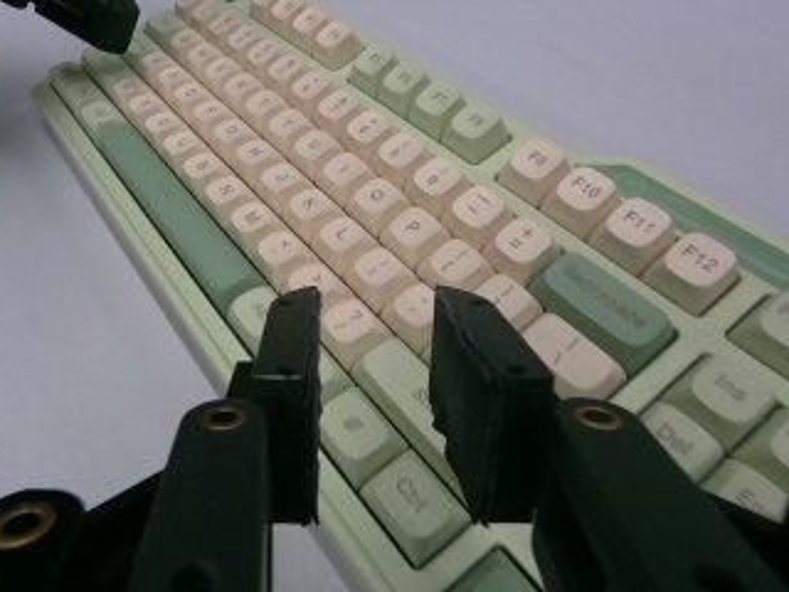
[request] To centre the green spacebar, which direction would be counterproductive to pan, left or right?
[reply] right
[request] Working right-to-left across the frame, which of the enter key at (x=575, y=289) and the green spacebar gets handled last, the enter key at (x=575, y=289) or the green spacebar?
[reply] the green spacebar
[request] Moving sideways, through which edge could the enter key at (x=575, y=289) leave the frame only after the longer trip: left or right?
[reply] left
